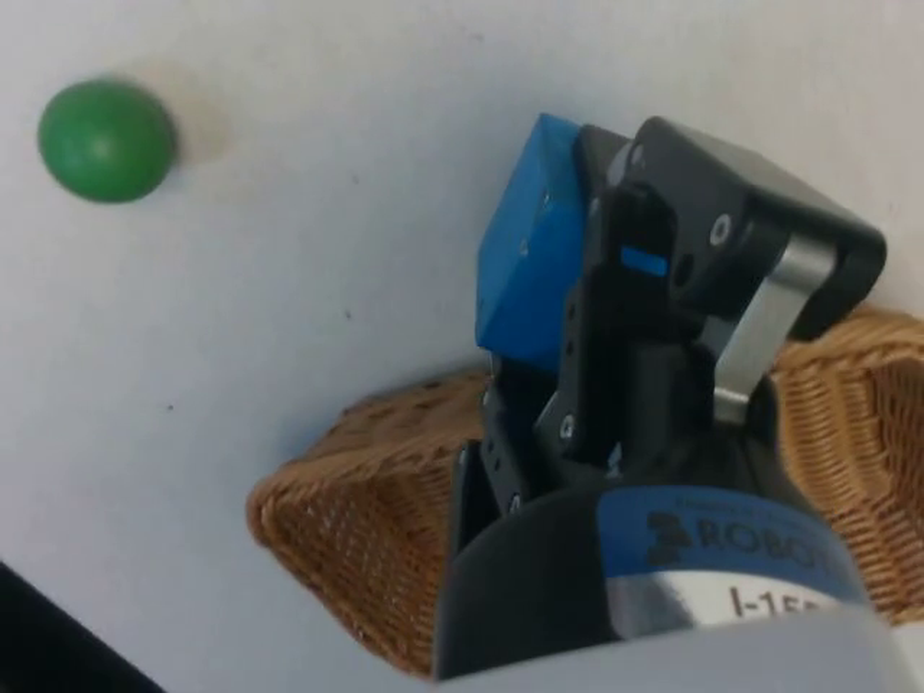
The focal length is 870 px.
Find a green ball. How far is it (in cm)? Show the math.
Location: (107, 137)
Edges: (106, 80), (106, 201)
Apparent size = 201 - 80 = 121 px
Actual size ≈ 4.1 cm
Depth = focal length × actual size / apparent size = 870 × 4.1 / 121 = 29.5 cm
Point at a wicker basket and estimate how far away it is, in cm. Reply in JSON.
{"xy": [351, 516], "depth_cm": 43.5}
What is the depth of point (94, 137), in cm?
29.4
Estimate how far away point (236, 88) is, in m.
0.320
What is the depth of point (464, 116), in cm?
32.1
